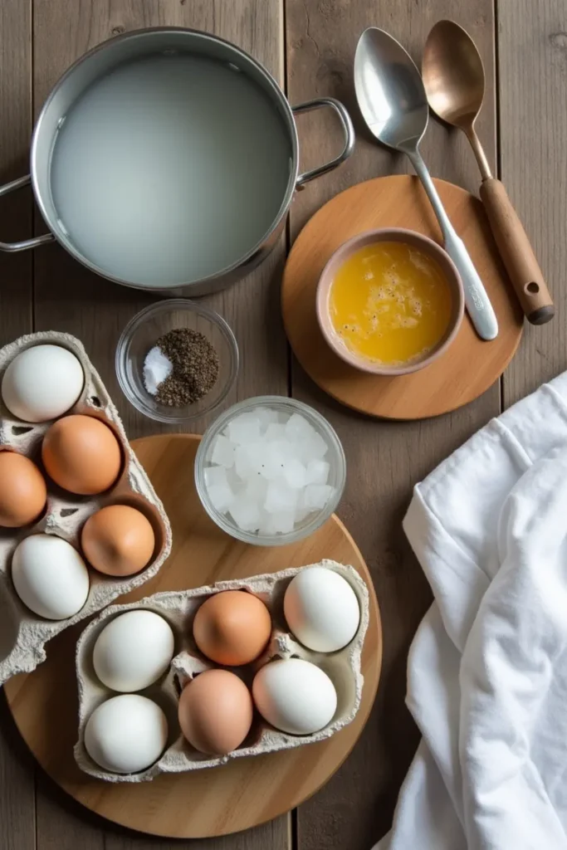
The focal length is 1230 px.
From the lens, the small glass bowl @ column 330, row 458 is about 71.9 cm away.
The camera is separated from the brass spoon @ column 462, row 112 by 74.6 cm.
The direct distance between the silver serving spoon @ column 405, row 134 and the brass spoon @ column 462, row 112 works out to 3.8 cm.
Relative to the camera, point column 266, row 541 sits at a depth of 69.5 cm.
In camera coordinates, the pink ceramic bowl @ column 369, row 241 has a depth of 72.0 cm.
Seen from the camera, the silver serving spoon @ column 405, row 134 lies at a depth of 74.2 cm.
